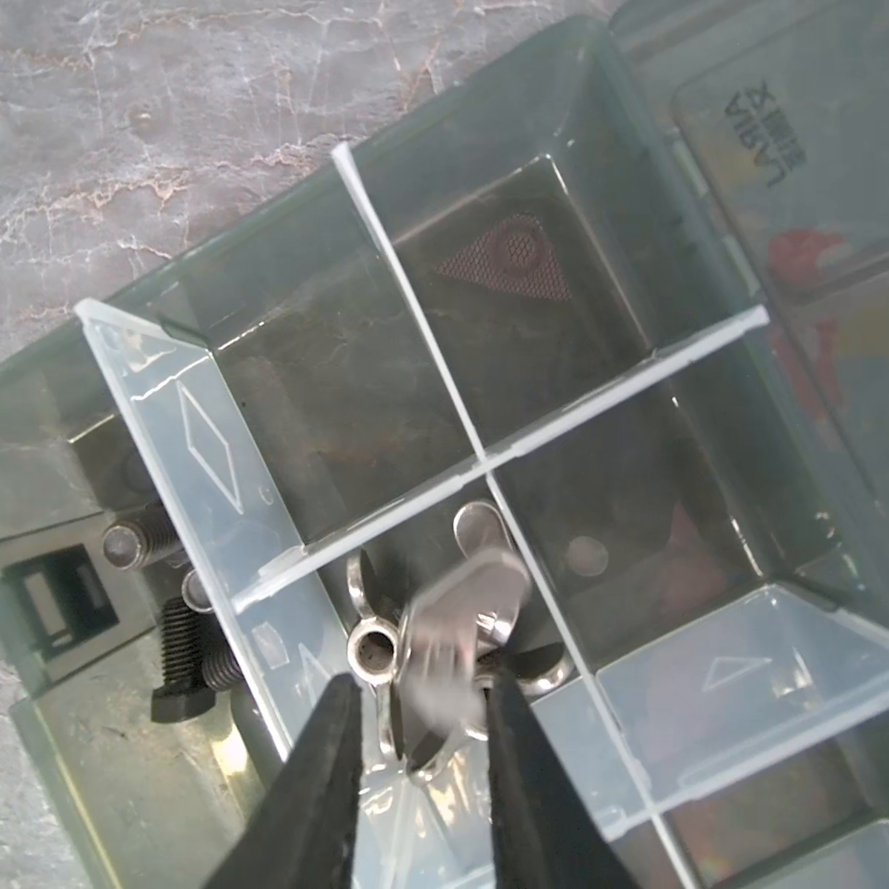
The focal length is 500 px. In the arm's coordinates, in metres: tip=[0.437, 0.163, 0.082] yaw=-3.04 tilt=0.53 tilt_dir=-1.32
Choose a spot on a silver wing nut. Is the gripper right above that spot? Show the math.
Silver wing nut: at (449, 638)
Spot straight below the gripper: (432, 633)
Gap right in the picture ≈ 0.005 m
Gap up in the picture ≈ -0.002 m
Picture right, in the arm's axes = (cos(yaw), sin(yaw)) = (cos(-3.04), sin(-3.04)) = (-0.995, -0.101)
Picture up, in the arm's axes = (-sin(yaw), cos(yaw)) = (0.101, -0.995)
Move = gap right × picture right + gap up × picture up = 0.005 × (-0.995, -0.101) + (-0.002) × (0.101, -0.995) = (-0.005, 0.001) m
New position = tip + move = (0.437, 0.163) + (-0.005, 0.001) = (0.432, 0.164) m
Distance to move = √((-0.005)² + 0.001²) = 0.005 m
Lined up (within 0.02 m)? 0.005 < 0.02, so yes
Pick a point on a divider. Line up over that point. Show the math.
Divider: at (219, 494)
Spot straight below the gripper: (432, 633)
Gap right in the picture ≈ -0.053 m
Gap up in the picture ≈ 0.037 m
Picture right, in the arm's axes = (cos(yaw), sin(yaw)) = (cos(-3.04), sin(-3.04)) = (-0.995, -0.101)
Picture up, in the arm's axes = (-sin(yaw), cos(yaw)) = (0.101, -0.995)
Move = gap right × picture right + gap up × picture up = -0.053 × (-0.995, -0.101) + 0.037 × (0.101, -0.995) = (0.056, -0.031) m
New position = tip + move = (0.437, 0.163) + (0.056, -0.031) = (0.493, 0.132) m
Distance to move = √(0.056² + (-0.031)²) = 0.064 m
Lined up before the move (within 0.02 m)? 0.064 ≥ 0.02, so no
